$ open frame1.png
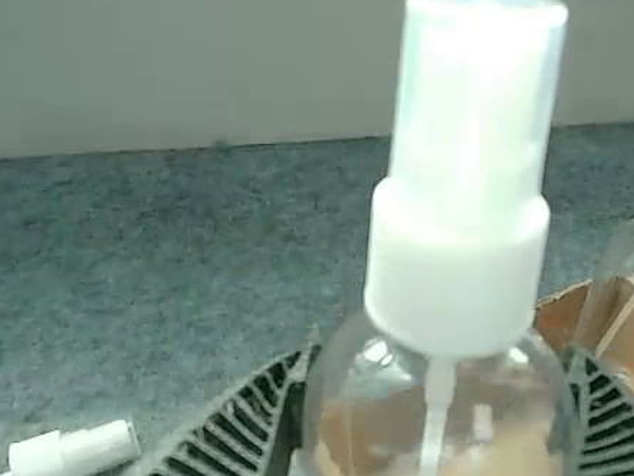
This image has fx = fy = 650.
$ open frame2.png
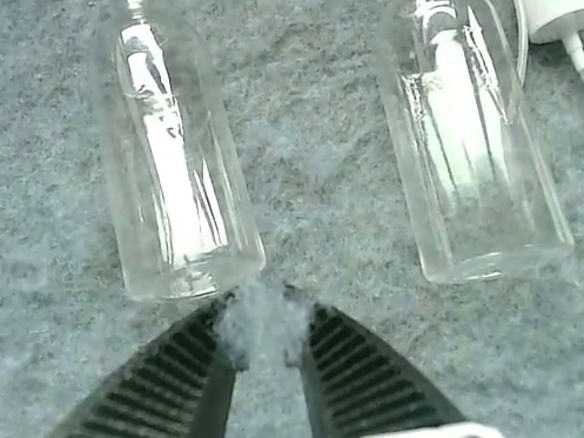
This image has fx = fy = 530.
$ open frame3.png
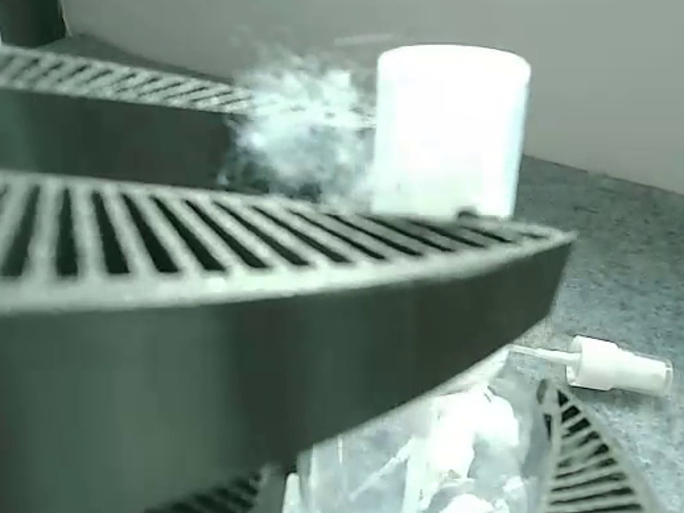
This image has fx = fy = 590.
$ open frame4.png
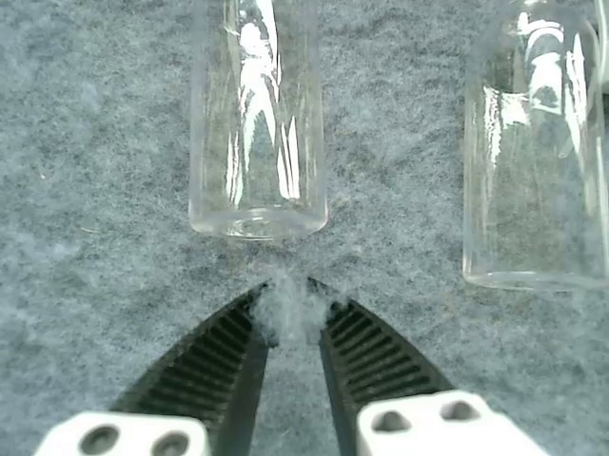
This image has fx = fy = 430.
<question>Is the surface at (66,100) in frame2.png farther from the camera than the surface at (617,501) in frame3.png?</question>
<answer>yep</answer>
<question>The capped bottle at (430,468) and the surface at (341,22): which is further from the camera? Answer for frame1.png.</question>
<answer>the surface at (341,22)</answer>
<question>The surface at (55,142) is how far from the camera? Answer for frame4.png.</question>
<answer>15 cm</answer>
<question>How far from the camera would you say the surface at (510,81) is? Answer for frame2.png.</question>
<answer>16 cm</answer>
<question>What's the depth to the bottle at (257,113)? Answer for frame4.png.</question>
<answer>13 cm</answer>
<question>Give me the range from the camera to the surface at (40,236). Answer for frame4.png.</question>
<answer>14 cm</answer>
